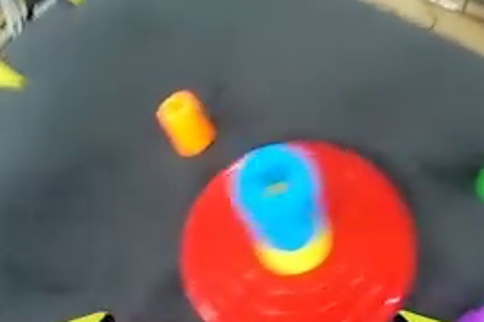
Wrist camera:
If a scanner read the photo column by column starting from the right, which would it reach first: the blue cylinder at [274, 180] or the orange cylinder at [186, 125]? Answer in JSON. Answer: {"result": "the blue cylinder"}
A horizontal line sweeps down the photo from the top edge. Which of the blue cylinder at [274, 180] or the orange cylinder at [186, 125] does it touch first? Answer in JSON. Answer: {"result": "the orange cylinder"}
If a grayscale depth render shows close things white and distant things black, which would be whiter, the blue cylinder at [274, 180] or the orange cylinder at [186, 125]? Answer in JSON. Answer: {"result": "the blue cylinder"}
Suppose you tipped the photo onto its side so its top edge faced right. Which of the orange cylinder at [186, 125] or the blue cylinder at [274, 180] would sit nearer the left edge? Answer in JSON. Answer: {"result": "the blue cylinder"}
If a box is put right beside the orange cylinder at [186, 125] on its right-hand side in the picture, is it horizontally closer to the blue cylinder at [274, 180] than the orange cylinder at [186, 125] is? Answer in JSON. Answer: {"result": "yes"}
